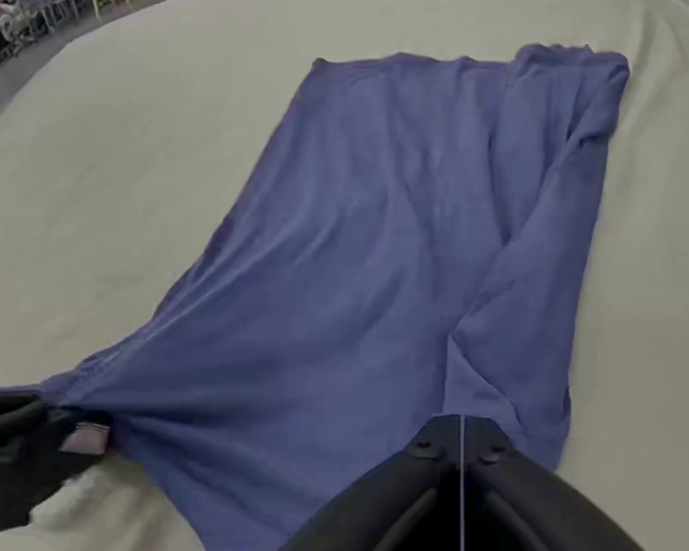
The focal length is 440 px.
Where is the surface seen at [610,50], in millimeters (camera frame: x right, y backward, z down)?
(328, -434, -294)

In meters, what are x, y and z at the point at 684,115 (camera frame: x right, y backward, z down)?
(0.347, -0.335, -0.168)

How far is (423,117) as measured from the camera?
42.3 cm

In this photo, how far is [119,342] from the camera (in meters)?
0.36

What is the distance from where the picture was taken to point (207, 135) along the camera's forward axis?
52.2 centimetres

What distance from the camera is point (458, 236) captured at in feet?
1.06

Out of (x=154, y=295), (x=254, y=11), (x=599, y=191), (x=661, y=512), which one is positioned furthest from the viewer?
(x=254, y=11)

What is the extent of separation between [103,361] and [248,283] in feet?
0.48

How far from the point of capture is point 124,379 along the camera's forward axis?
30.7cm

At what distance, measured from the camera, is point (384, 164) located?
39.5cm

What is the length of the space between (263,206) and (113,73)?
28.42 inches

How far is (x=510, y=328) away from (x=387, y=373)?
85 millimetres

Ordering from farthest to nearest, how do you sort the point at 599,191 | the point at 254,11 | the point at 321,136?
1. the point at 254,11
2. the point at 321,136
3. the point at 599,191

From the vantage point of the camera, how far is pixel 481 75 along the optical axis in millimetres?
442

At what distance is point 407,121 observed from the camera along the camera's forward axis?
0.43m

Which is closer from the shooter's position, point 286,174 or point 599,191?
point 599,191

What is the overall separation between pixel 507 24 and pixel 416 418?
21.85 inches

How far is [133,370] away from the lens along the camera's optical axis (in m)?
0.31

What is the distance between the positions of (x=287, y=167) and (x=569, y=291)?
0.29 meters

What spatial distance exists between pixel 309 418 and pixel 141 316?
195mm

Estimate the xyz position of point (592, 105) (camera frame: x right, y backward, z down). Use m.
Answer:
(0.242, -0.363, -0.173)

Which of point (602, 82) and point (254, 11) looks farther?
point (254, 11)

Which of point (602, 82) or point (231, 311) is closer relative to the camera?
point (231, 311)
